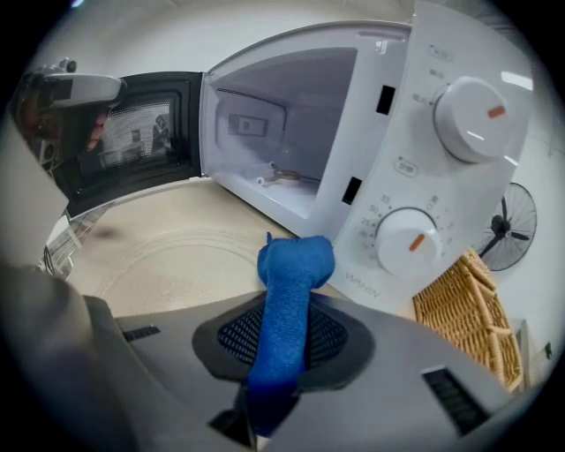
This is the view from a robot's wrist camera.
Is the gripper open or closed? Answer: The gripper looks closed around something blue and soft.
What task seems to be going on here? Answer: Cleaning a microwave with a cloth
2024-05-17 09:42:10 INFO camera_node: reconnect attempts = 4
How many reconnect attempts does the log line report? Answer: The log line reports 4 reconnect attempts.
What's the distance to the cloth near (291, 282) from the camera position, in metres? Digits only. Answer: 0.091
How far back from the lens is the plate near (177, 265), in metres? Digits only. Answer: 0.124
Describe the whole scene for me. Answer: A white microwave stands with its door open, showing its empty-looking interior and two white dials with orange marks. In front of it, a grey gripper holds a blue cloth above a round, see-through plate. A woven basket and a fan are on the right, against a white wall.
